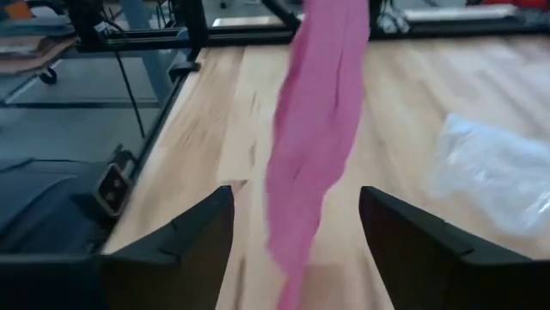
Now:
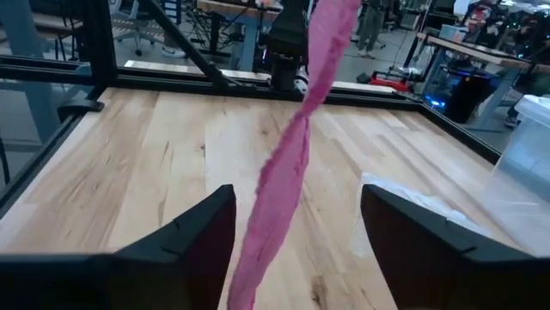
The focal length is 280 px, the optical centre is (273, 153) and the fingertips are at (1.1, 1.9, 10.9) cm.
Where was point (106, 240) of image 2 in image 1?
[214, 176]
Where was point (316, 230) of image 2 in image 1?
[391, 172]
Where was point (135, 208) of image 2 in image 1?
[232, 151]
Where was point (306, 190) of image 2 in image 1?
[383, 135]
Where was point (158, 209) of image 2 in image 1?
[250, 151]
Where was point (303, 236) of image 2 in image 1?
[375, 178]
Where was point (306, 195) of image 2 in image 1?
[383, 139]
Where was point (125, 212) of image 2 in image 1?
[225, 154]
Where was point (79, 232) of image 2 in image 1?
[195, 170]
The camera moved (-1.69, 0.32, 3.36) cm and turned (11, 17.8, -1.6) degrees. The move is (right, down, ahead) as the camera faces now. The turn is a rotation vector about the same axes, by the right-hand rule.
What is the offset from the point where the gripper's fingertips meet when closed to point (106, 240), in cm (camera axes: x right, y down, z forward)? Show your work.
In image 1: (214, 176)
Lens distortion: small
Without the rotation = (214, 176) rotated by (-11, -17.8, 1.6) degrees = (107, 236)
Shift in y = 236 - 240 = -4 px, too small to triangulate
Depth: about 25.6 cm
Right of the camera: about -15.4 cm
Down from the camera: about 8.1 cm
Offset = (right, down, depth) - fingertips = (-15.4, 8.1, 25.6) - (1.1, 1.9, 10.9) = (-16.5, 6.2, 14.7) cm
Between the fingers? no
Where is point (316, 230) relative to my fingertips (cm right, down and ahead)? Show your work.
In image 1: (391, 172)
Lens distortion: small
Without the rotation = (391, 172) rotated by (-11, -17.8, 1.6) degrees = (298, 226)
Shift in x = 298 - 316 = -18 px
Pixels from centre = 298 - 273 = 25 px
Depth = (focal length * move right - pixels from centre * move ahead) / shift = (280 * (-1.69) - 25 * 3.36) / (-18) = (-473.2 - 84) / (-18) = -557.2 / (-18) = 31.0 cm
Right of the camera = (x - centre x) * depth / focal length = (316 - 273) * 31.0 / 280 = 4.8 cm
Down from the camera = (y - centre y) * depth / focal length = (230 - 153) * 31.0 / 280 = 8.5 cm
Offset = (right, down, depth) - fingertips = (4.8, 8.5, 31.0) - (1.1, 1.9, 10.9) = (3.7, 6.6, 20.1) cm
Between the fingers? no
